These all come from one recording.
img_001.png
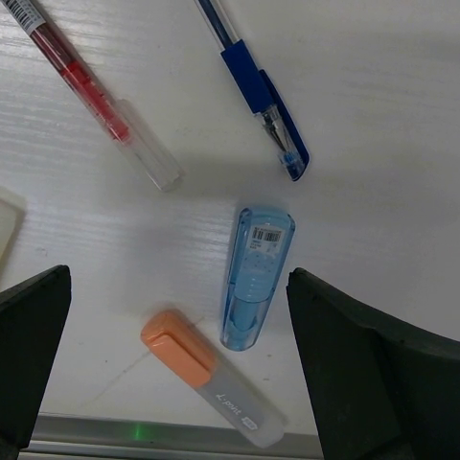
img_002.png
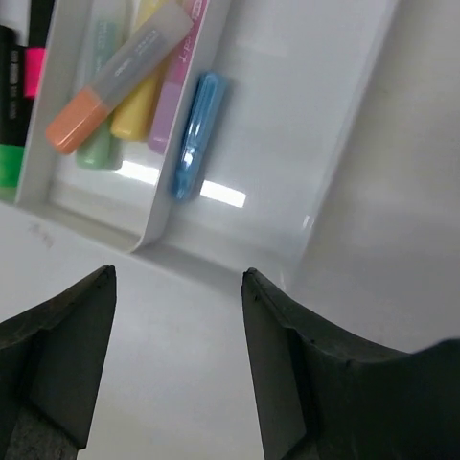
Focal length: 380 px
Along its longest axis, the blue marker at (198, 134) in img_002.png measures 8.3 centimeters.
